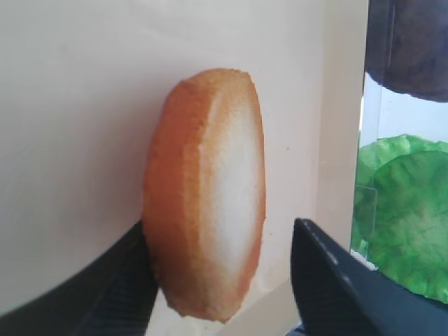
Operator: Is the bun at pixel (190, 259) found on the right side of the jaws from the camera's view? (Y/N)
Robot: N.
